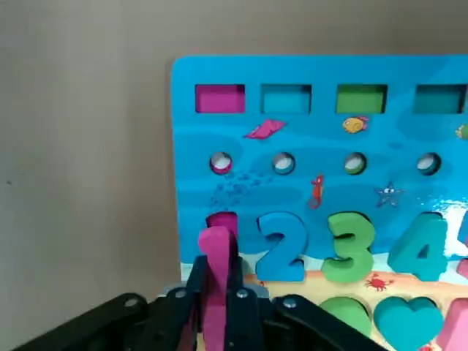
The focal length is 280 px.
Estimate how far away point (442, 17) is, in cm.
14.2
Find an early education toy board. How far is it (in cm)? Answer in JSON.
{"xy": [329, 160], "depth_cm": 15.7}
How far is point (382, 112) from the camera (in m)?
0.152
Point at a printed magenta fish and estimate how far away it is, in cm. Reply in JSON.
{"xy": [264, 131], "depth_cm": 15.4}
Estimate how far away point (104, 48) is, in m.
0.147
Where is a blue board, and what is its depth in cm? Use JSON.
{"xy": [288, 93], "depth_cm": 15.2}
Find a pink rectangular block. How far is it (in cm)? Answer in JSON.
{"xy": [223, 98], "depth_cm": 15.3}
